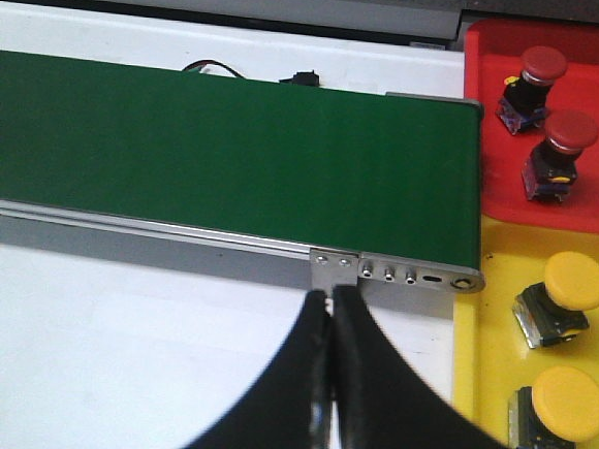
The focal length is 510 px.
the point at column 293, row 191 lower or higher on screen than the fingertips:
higher
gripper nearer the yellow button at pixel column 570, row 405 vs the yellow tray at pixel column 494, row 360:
the yellow button
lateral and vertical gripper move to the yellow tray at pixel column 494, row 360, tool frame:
right by 110 mm; down by 163 mm
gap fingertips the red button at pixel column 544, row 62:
376 mm
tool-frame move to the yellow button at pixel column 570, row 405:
right by 121 mm; down by 126 mm; forward by 111 mm
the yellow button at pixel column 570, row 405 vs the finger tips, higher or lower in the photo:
lower
